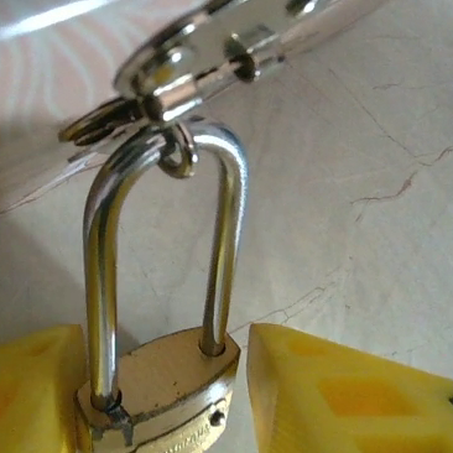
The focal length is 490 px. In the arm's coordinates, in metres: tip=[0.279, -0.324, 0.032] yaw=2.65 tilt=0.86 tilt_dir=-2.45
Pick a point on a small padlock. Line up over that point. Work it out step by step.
Small padlock: pixel (160, 389)
Going straight down, the gripper lands at: (166, 351)
Gap right in the picture ≈ -0.005 m
Gap up in the picture ≈ -0.006 m
Picture right, in the arm's axes = (cos(yaw), sin(yaw)) = (cos(2.65), sin(2.65)) = (-0.882, 0.472)
Picture up, in the arm's axes = (-sin(yaw), cos(yaw)) = (-0.472, -0.882)
Move = gap right · picture right + gap up · picture up = -0.005 · (-0.882, 0.472) + (-0.006) · (-0.472, -0.882) = (0.007, 0.003) m
New position = tip + move = (0.279, -0.324) + (0.007, 0.003) = (0.286, -0.321) m
Distance to move = √(0.007² + 0.003²) = 0.008 m
Lined up to begin with (within 0.02 m)? 0.008 < 0.02, so yes
